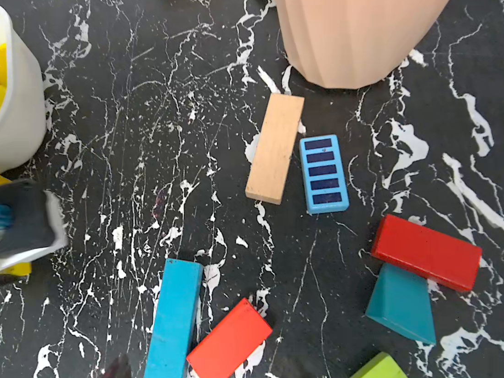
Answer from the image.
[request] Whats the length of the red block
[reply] Approx. 6.0 cm.
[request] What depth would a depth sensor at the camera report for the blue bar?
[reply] Approx. 23.4 cm.
